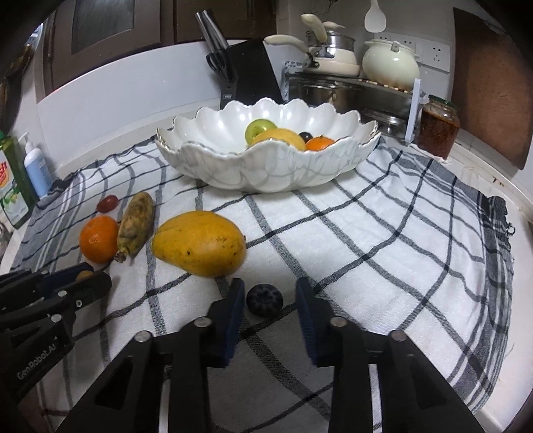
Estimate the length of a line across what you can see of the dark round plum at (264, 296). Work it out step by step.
Real size ≈ 2.1 cm
Edge pixels: (264, 283), (264, 318)
Size in pixels = 318 - 283 = 35 px
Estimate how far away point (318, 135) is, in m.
0.31
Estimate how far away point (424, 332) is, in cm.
9.8
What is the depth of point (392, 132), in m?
0.43
